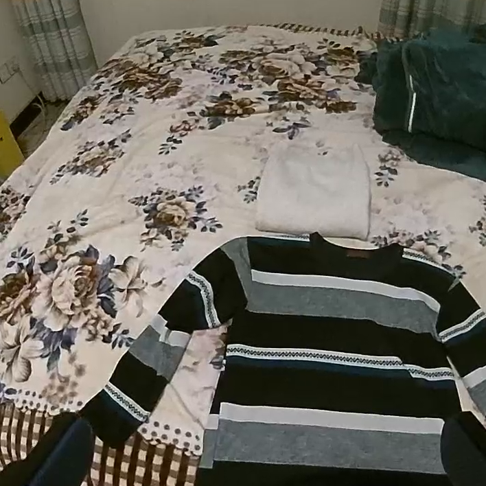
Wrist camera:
Question: Is the folded white garment at (316, 192) over 130 mm across? (yes/no)
Answer: Yes.

Question: Which side of the image should the folded white garment at (316, 192) move toward to become horizontally centred?
Answer: Left.

